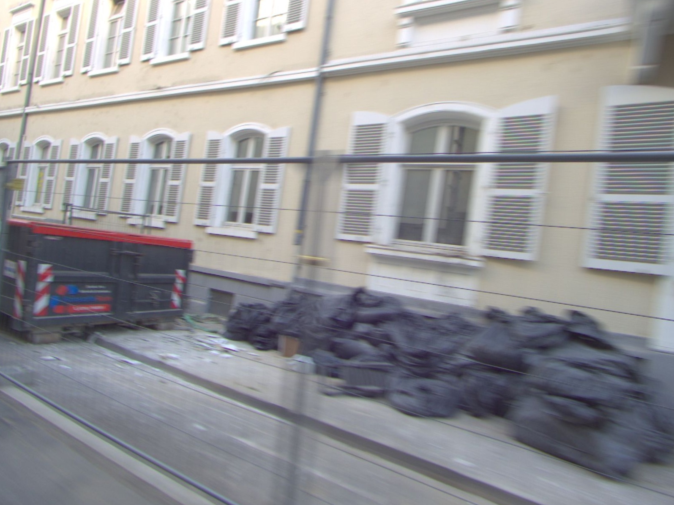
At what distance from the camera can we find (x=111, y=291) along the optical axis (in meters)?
6.26

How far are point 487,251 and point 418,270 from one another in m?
1.07

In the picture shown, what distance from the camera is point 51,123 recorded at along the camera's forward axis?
13152 millimetres

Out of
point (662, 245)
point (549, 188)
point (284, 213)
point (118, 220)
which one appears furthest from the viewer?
point (118, 220)

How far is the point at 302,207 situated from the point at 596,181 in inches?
183

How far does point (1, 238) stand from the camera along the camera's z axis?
12.6ft

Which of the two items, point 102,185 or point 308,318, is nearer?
point 308,318

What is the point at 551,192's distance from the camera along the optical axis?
222 inches

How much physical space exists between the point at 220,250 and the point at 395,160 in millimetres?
7520

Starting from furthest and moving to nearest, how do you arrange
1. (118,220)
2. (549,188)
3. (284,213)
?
(118,220), (284,213), (549,188)

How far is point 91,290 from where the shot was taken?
6.00m

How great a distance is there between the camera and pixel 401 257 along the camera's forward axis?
6.52m

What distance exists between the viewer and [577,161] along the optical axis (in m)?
1.48

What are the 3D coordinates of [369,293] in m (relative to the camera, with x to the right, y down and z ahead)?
(0.53, 0.65, 6.83)

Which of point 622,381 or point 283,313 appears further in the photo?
point 283,313

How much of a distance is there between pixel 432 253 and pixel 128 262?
15.3 feet

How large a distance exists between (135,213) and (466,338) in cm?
861

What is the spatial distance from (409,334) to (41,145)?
1360cm

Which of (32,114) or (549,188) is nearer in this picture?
(549,188)

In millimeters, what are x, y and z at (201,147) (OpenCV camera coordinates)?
(-3029, -2274, 9490)

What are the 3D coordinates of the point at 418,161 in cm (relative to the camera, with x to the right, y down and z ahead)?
(34, -37, 176)

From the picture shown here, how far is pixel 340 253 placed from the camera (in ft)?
23.6

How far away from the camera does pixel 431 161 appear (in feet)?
5.64
